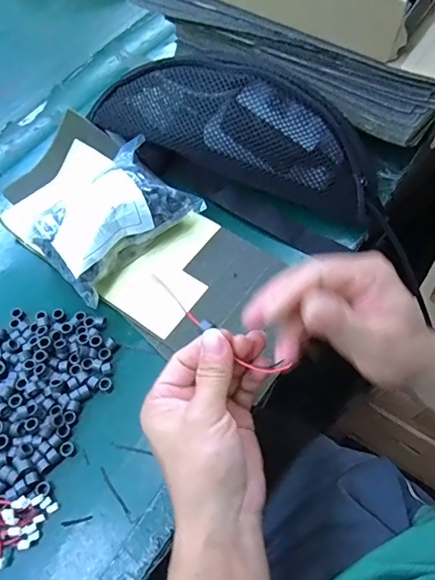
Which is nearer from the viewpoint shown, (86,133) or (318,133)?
(318,133)

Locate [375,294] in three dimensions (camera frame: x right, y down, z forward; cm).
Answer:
(9.2, 0.3, 26.5)

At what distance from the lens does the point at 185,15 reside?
0.45 metres

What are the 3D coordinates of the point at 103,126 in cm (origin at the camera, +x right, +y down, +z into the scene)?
(-11.1, -15.9, 44.0)

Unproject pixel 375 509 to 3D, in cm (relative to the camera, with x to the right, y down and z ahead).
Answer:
(14.4, 20.0, 41.1)

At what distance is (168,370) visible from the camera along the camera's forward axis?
0.30m

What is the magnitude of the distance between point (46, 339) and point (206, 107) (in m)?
0.25

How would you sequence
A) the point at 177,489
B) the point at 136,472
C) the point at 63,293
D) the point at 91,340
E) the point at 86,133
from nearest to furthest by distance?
the point at 177,489, the point at 136,472, the point at 91,340, the point at 63,293, the point at 86,133

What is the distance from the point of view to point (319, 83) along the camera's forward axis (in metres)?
0.44

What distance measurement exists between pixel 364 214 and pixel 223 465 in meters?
0.26

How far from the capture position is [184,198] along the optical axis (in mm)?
400

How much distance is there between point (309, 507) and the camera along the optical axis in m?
0.42

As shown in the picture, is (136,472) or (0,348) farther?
(0,348)

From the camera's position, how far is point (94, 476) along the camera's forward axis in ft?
1.07

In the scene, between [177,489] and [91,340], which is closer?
[177,489]

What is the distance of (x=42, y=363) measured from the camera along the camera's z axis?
1.170ft

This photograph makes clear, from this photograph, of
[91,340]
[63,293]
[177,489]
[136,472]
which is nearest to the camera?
[177,489]

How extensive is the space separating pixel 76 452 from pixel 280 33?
1.351ft

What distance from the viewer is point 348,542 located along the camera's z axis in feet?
1.30

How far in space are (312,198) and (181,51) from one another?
0.26m

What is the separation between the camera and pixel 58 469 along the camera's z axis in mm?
327

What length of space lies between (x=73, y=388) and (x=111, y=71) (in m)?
0.38

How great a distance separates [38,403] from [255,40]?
1.281 ft
